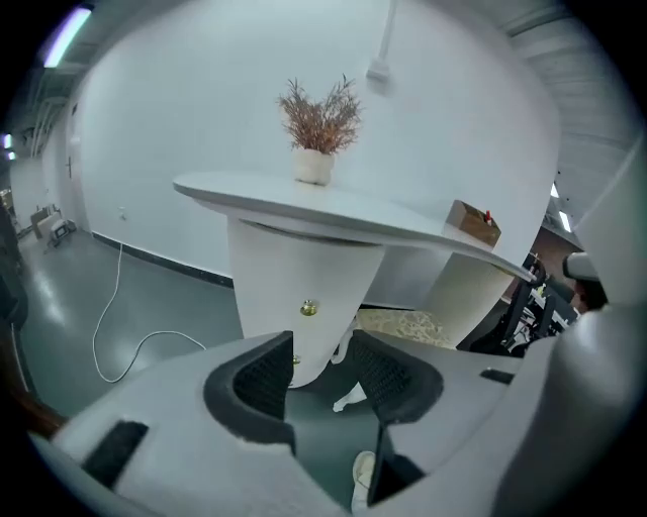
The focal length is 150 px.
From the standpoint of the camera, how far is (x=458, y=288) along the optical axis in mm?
471

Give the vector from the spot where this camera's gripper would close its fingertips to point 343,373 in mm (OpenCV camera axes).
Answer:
(92, 519, 531)

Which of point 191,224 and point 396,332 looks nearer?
point 396,332

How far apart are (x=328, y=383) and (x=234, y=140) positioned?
122.7 cm

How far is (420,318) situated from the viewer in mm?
489

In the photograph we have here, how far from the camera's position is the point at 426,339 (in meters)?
0.405

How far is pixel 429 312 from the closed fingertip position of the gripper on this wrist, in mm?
620

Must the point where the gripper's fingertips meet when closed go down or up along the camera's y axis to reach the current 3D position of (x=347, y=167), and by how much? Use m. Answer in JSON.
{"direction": "up", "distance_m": 0.464}

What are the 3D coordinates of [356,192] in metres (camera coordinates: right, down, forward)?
(0.159, -0.310, 0.683)

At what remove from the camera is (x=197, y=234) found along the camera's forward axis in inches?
31.29

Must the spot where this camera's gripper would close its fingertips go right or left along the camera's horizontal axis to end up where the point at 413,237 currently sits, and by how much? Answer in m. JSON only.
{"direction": "right", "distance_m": 0.085}

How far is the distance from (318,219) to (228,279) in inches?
40.29

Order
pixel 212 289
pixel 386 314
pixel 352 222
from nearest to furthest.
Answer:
pixel 352 222 < pixel 386 314 < pixel 212 289

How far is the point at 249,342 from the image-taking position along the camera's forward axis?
0.074 metres

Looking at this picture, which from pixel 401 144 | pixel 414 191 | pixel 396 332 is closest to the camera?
pixel 396 332

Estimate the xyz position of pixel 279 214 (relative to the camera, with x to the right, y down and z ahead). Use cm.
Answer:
(-3.3, -3.2, 11.0)

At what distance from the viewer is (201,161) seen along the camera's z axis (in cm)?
59.0

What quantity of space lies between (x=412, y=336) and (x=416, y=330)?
0.037 metres

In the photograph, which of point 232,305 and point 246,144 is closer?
point 246,144

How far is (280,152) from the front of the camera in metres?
0.597

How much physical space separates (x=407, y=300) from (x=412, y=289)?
104 mm

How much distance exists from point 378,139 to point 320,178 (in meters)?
0.453

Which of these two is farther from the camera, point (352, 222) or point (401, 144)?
point (401, 144)

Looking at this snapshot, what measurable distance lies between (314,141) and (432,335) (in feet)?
2.247

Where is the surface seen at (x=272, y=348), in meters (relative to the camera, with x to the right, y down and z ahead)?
(-0.027, 0.049, 0.072)

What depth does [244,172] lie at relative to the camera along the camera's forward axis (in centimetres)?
63.3

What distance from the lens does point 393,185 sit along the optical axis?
66.1 centimetres
